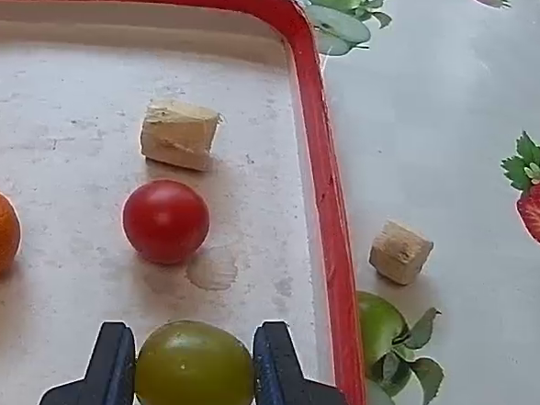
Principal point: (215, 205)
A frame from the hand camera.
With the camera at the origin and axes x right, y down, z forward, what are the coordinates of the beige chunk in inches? (-0.2, -1.0, 9.3)
